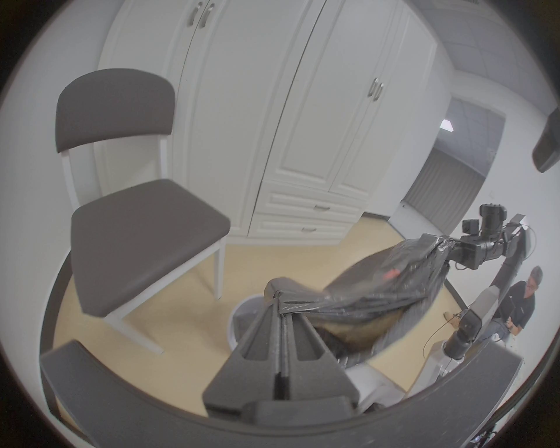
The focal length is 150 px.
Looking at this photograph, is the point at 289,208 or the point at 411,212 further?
the point at 411,212

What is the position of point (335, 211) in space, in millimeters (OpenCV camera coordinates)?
(358, -89, 946)

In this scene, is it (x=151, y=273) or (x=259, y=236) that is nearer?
(x=151, y=273)

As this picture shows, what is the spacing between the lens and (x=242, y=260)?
2.759 ft

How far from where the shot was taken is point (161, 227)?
29.5 cm

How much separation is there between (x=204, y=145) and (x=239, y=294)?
2.198 ft

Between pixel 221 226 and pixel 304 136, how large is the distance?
0.523 m

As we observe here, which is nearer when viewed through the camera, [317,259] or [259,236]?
[259,236]

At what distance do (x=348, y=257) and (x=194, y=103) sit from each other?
134.3cm

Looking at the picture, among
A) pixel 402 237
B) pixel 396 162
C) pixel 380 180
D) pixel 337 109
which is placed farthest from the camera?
pixel 402 237

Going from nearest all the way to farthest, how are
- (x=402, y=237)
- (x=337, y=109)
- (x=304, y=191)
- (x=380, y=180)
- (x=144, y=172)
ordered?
(x=144, y=172) < (x=337, y=109) < (x=304, y=191) < (x=380, y=180) < (x=402, y=237)

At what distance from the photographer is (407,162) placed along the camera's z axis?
158.9 centimetres

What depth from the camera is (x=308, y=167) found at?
0.712 meters

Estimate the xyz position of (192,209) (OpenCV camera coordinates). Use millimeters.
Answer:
(-239, -42, 380)

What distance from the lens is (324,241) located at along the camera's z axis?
115.1 cm

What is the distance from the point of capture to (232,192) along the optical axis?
0.682 metres

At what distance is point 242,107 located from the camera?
1.522 feet

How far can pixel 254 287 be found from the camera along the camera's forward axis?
0.728m

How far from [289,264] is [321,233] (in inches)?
13.19

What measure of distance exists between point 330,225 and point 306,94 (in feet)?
2.628

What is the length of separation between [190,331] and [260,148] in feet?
2.615

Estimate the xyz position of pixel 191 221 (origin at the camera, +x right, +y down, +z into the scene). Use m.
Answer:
(-0.221, -0.008, 0.343)

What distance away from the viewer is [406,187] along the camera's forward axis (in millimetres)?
1900
